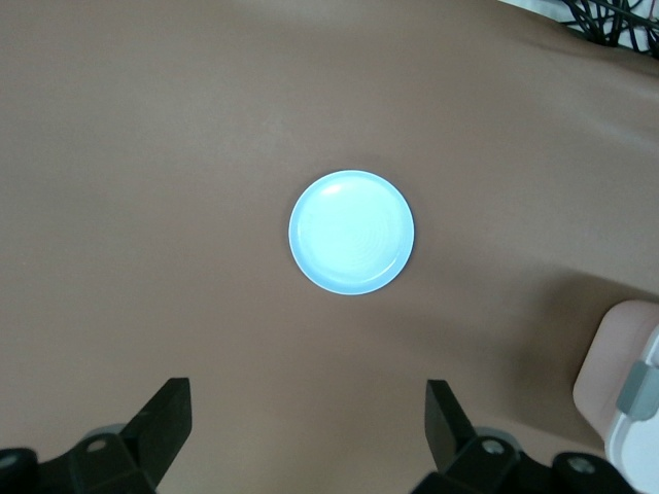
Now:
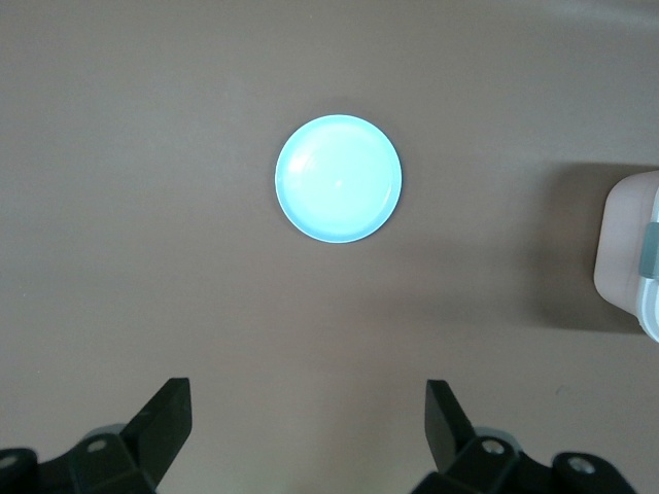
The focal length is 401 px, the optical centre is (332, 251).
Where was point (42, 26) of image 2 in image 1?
[108, 17]
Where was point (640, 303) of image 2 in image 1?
[611, 432]
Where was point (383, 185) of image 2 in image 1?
[393, 248]
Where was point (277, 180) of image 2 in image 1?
[293, 217]
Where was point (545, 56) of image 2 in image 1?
[578, 165]
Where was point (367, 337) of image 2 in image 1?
[341, 387]
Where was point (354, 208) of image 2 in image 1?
[360, 263]
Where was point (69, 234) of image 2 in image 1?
[81, 217]
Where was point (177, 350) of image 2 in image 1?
[156, 353]
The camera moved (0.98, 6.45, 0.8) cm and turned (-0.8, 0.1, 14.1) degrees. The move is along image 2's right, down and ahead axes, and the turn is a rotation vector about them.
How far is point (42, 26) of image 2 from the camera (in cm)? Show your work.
In image 1: (108, 17)
Lens distortion: small
With the camera's turn undone = (108, 17) rotated by (0.8, -0.1, -14.1) degrees = (54, 72)
Shift in y = 72 - 26 = 46 px
Pixels from centre = 72 - 251 = -179 px
Depth = (focal length × move down - pixels from centre × move ahead) / shift = (401 × 6.45 - (-179) × 0.8) / 46 = (2586.45 - (-143.2)) / 46 = 2729.65 / 46 = 59.3 cm
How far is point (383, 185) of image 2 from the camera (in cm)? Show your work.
In image 1: (393, 248)
Lens distortion: small
With the camera's turn undone = (393, 248) rotated by (0.8, -0.1, -14.1) degrees = (389, 228)
Shift in y = 228 - 185 = 43 px
Pixels from centre = 228 - 251 = -23 px
Depth = (focal length × move down - pixels from centre × move ahead) / shift = (401 × 6.45 - (-23) × 0.8) / 43 = (2586.45 - (-18.4)) / 43 = 2604.85 / 43 = 60.6 cm
